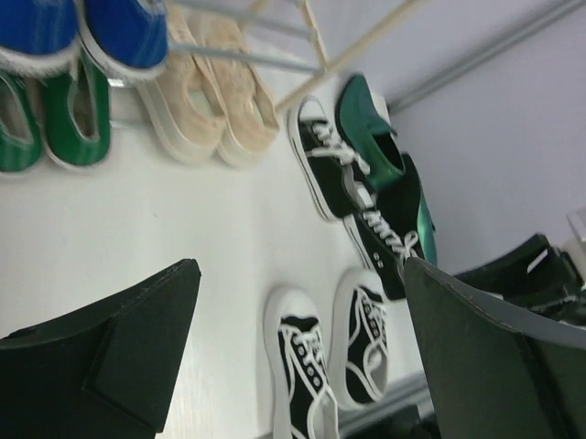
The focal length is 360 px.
Could you figure out which of the surface at column 433, row 165 and the surface at column 388, row 228 is farther away?
A. the surface at column 433, row 165
B. the surface at column 388, row 228
Answer: A. the surface at column 433, row 165
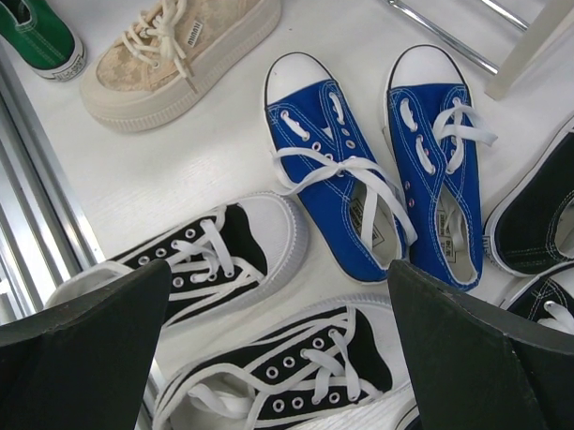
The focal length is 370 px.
Could you figure out which of the surface at column 533, row 221 and the surface at column 159, row 302 is farther away?
A. the surface at column 159, row 302
B. the surface at column 533, row 221
Answer: B. the surface at column 533, row 221
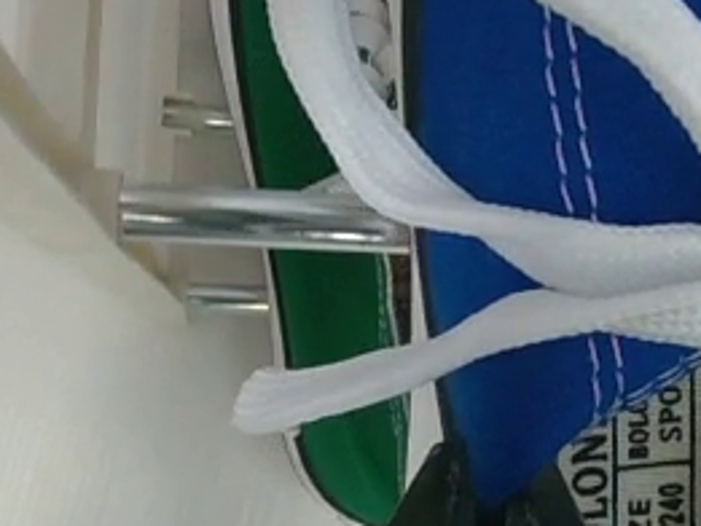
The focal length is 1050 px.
Could you figure out which of the surface at column 205, row 352 and the surface at column 514, row 30 is farther away?
A. the surface at column 205, row 352
B. the surface at column 514, row 30
Answer: A. the surface at column 205, row 352
